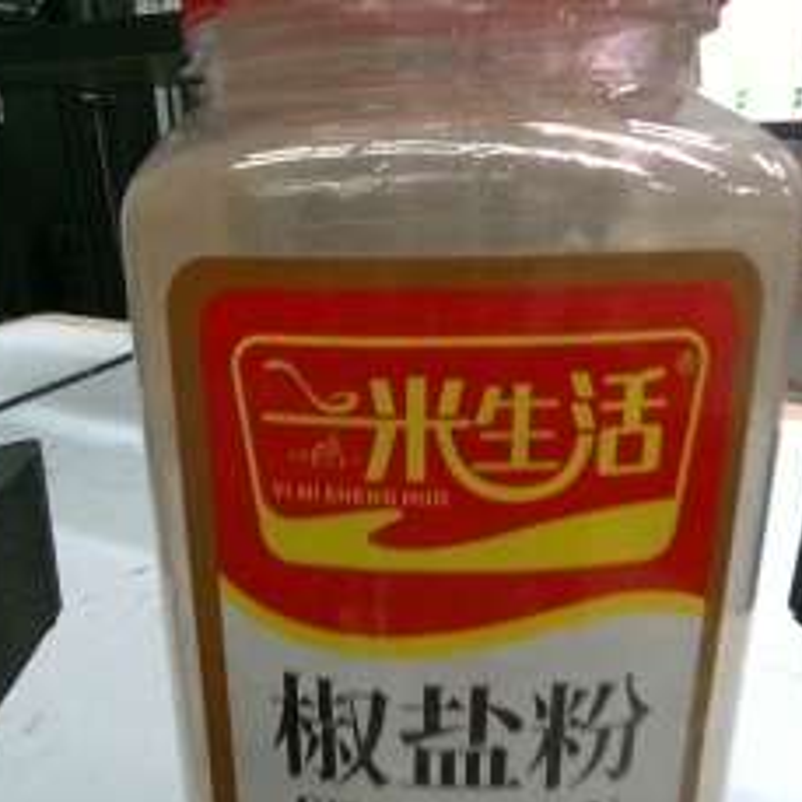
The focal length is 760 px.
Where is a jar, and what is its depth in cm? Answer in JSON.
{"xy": [464, 232], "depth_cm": 6.5}
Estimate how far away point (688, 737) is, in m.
0.084
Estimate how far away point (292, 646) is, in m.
0.080
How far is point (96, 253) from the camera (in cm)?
148.6
